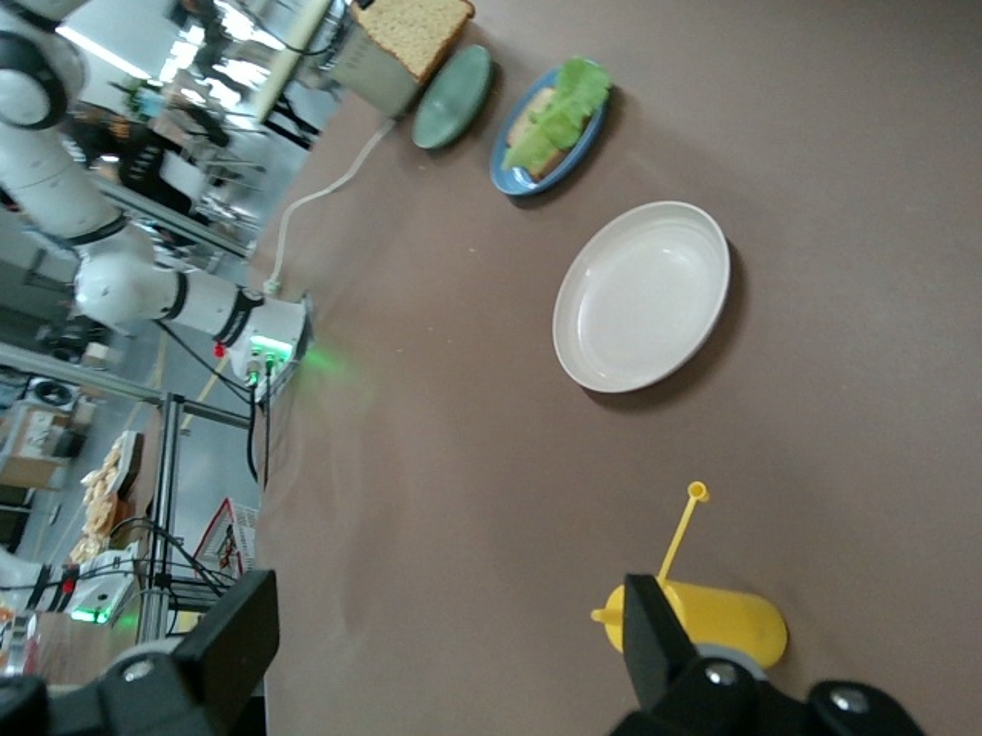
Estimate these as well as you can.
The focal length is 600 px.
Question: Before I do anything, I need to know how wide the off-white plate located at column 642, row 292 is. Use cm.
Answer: 19.6

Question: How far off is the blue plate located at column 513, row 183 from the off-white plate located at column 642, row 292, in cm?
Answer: 29.9

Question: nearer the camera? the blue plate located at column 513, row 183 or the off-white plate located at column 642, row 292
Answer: off-white plate

